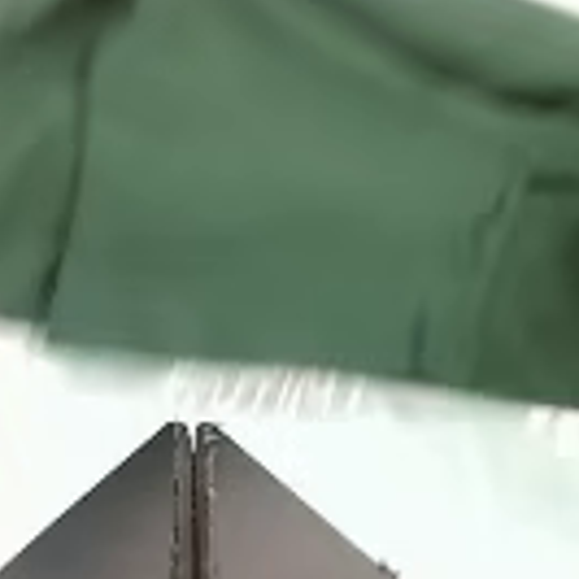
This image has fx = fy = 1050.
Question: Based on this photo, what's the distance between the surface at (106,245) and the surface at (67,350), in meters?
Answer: Looks like 0.038 meters.

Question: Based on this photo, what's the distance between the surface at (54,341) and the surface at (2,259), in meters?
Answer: Looks like 0.033 meters.

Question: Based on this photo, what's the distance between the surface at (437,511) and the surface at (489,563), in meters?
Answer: Looks like 0.038 meters.

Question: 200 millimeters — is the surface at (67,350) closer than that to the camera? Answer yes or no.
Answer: No

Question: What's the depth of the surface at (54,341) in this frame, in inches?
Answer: About 13.7 inches from the camera.

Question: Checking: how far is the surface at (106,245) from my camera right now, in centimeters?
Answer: Its depth is about 35.8 centimeters.

